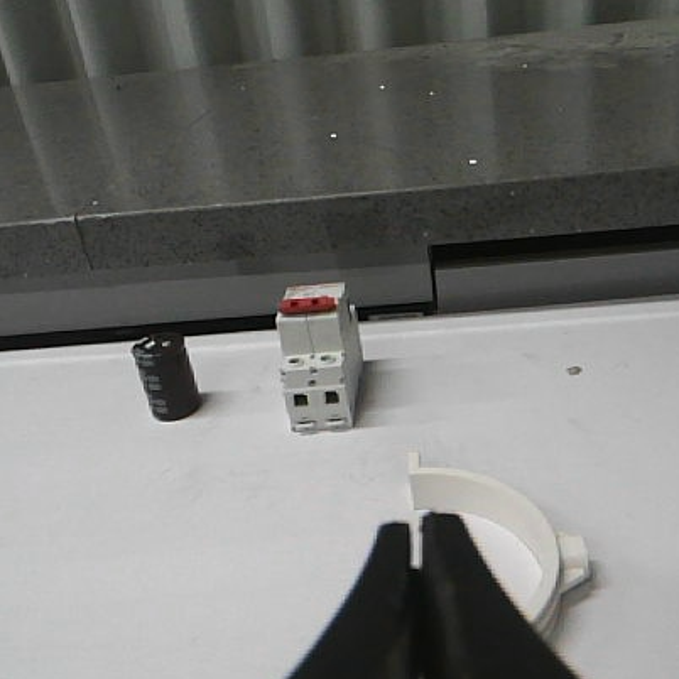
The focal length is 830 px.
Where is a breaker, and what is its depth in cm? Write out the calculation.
Location: (318, 362)
Opposite edges: (314, 285), (327, 430)
Size in pixels = sqrt((327 - 314)^2 + (430 - 285)^2) = 146 px
Actual size: about 8.3 cm
Distance from the camera = focal length * actual size / size in pixels = 830 * 8.3 / 146 = 47.2 cm
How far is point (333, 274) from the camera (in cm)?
58.2
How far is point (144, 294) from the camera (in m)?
0.591
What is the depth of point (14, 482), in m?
0.462
